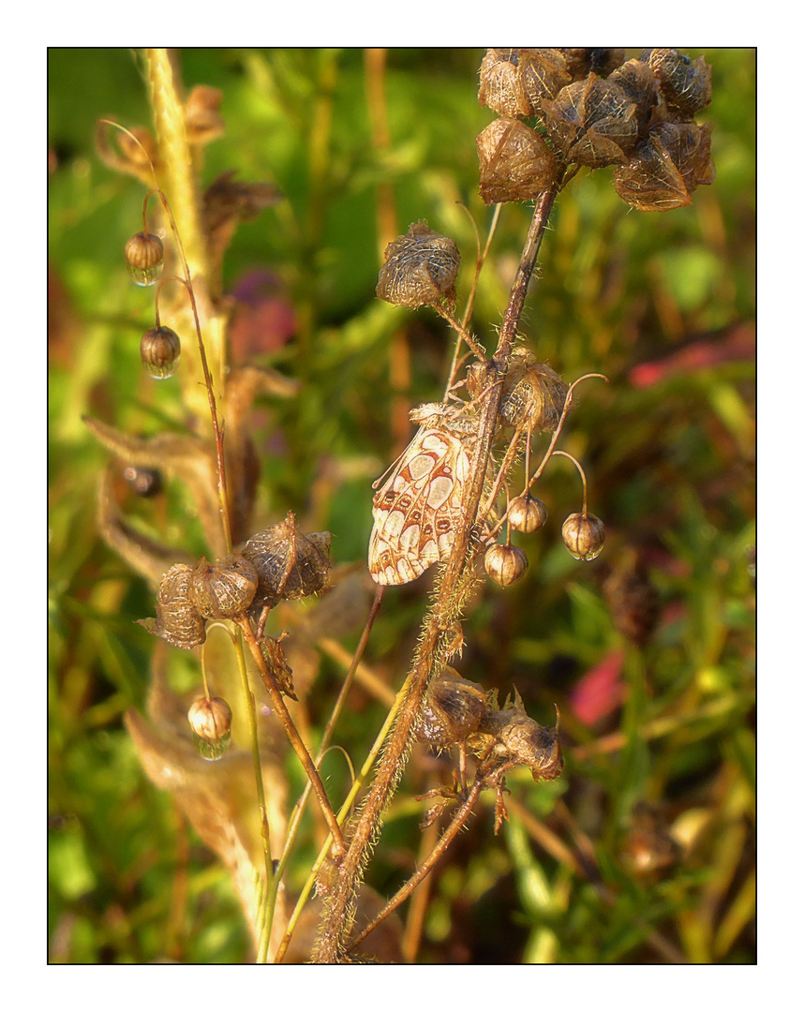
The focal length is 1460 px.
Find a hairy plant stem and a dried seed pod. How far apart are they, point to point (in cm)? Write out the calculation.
Hairy plant stem: at (436, 619), depth ~ 16.1 cm
Dried seed pod: at (667, 167), depth ~ 15.6 cm
Offset across the image ~ 5.5 cm
Depth offset = 16.1 - 15.6 = 0.5 cm
Distance = sqrt(offset across the image**2 + depth offset**2) = sqrt(5.5**2 + 0.5**2) = 5.5 cm
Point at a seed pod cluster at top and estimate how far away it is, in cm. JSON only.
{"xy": [597, 122], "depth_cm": 15.3}
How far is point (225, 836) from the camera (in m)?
0.219
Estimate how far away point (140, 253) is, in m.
0.173
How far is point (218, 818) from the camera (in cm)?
21.8
